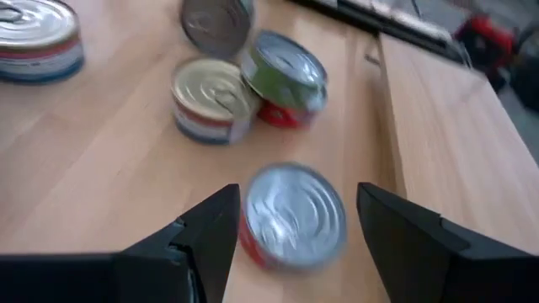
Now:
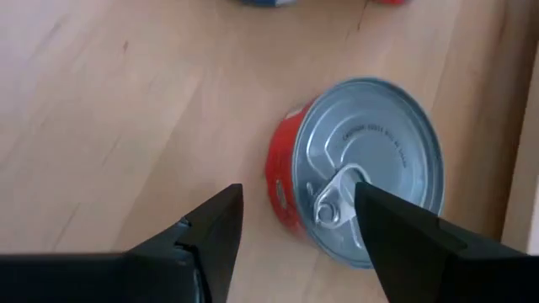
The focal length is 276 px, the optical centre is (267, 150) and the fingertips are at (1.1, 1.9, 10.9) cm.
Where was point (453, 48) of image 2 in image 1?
[347, 145]
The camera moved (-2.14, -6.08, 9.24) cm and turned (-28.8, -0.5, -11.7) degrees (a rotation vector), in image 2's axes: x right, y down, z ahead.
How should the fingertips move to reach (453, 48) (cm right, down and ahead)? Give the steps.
In image 1: (347, 145)
Lens distortion: small
Without the rotation = (347, 145) rotated by (28.8, 0.5, 11.7) degrees = (375, 13)
Disparity in x = 375 - 453 = -78 px
Pixels from centre = 375 - 267 = 108 px
Depth = (focal length · move right - pixels from centre · move ahead) / disparity = (276 · (-2.14) - 108 · 9.24) / (-78) = (-590.64 - 997.92) / (-78) = -1588.56 / (-78) = 20.4 cm
Right of the camera ≈ 14.0 cm
Down from the camera ≈ -7.7 cm
From the fingertips = (right, down, depth) - fingertips = (14.0, -7.7, 20.4) - (1.1, 1.9, 10.9) = (12.9, -9.6, 9.5) cm
Between the fingers? no
